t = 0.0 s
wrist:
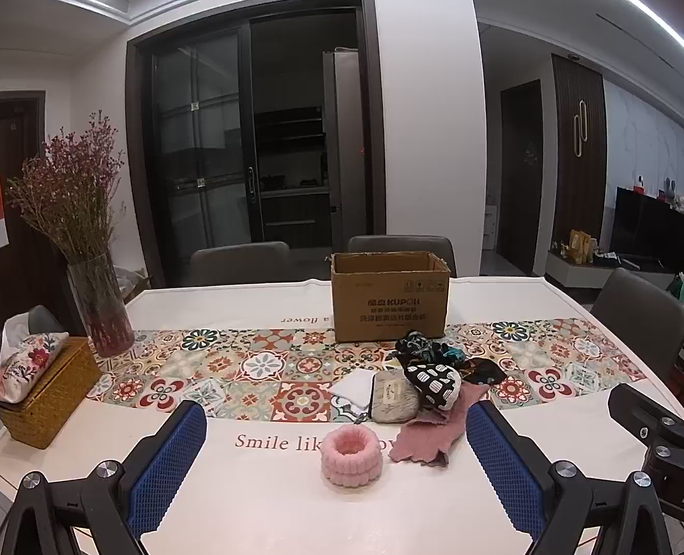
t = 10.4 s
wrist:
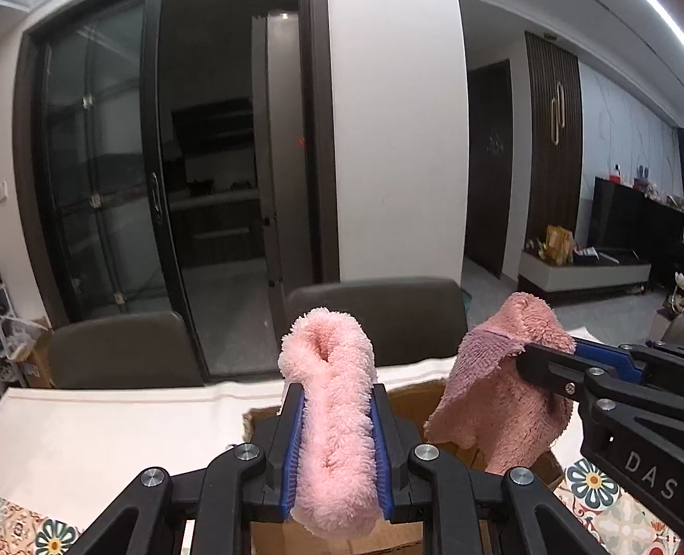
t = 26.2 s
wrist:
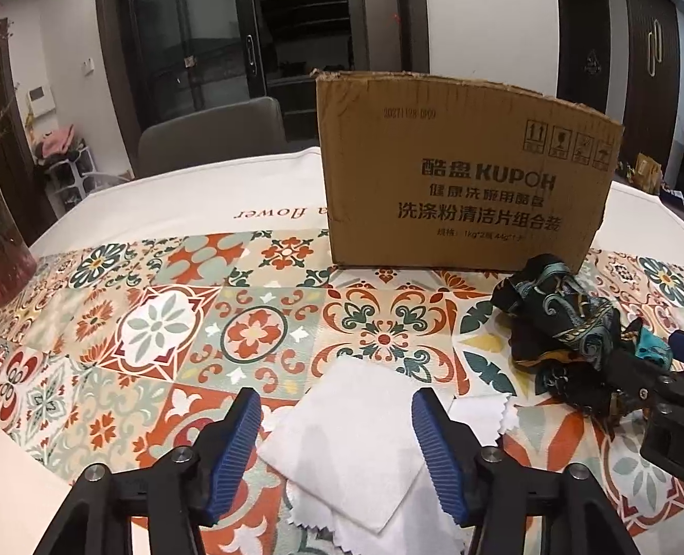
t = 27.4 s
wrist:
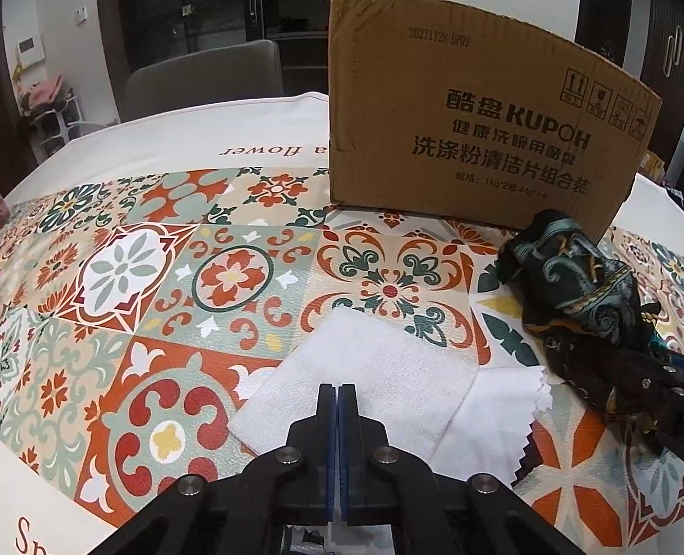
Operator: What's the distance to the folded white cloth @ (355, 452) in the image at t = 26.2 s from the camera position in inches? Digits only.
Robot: 5.6
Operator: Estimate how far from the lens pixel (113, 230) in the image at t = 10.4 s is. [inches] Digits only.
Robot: 47.7
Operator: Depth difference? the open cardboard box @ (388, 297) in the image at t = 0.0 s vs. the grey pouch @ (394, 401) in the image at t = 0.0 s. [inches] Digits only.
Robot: 6.2
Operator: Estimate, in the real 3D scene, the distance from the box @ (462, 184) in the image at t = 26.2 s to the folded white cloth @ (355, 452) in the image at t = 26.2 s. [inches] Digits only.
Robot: 7.3
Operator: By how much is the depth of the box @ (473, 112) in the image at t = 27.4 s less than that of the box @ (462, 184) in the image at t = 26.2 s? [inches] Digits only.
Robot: 1.8
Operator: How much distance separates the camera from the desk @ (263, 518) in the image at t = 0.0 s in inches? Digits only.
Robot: 11.4
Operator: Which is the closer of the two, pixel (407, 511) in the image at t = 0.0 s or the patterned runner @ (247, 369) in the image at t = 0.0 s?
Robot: pixel (407, 511) in the image at t = 0.0 s
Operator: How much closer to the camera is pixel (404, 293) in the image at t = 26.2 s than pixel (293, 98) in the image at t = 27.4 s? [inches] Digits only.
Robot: 9.2
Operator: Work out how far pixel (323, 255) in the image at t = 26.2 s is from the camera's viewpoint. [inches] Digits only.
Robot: 11.4
